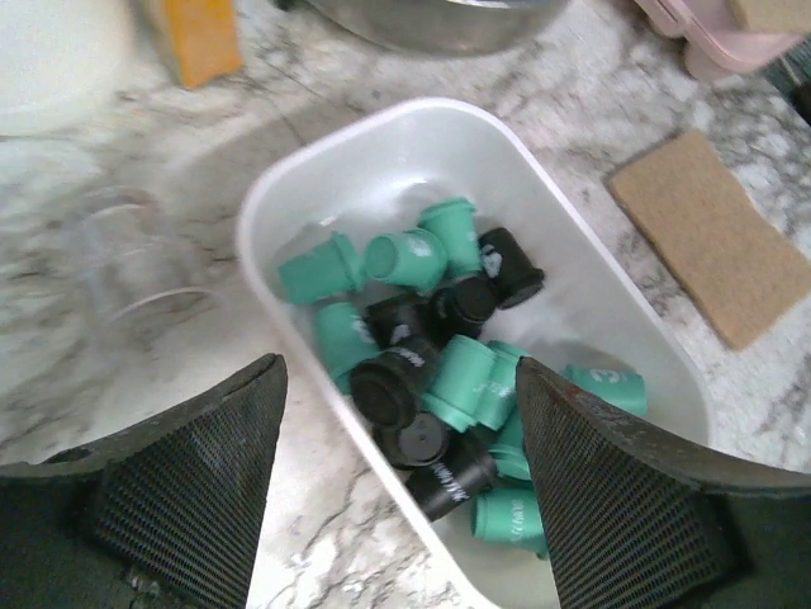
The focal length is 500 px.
**Question:** What's the camera depth reading for the brown cloth at 744,275?
**Answer:** The depth is 0.349m.

**Question:** Would the gripper have to move left or right to meet the brown cloth at 744,275?
**Answer:** That's right.

